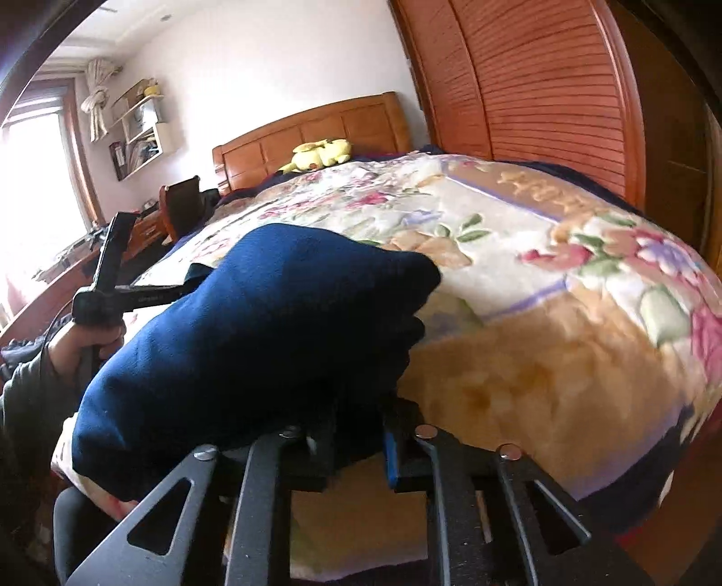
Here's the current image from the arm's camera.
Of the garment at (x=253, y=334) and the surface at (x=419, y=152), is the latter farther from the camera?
yes
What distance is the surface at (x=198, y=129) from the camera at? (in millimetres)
~1571 mm
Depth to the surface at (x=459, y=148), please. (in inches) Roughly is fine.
~45 in
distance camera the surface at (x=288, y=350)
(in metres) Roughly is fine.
~0.10 m
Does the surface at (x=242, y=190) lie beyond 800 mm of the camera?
yes
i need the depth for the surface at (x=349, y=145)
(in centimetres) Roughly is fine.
~151 cm
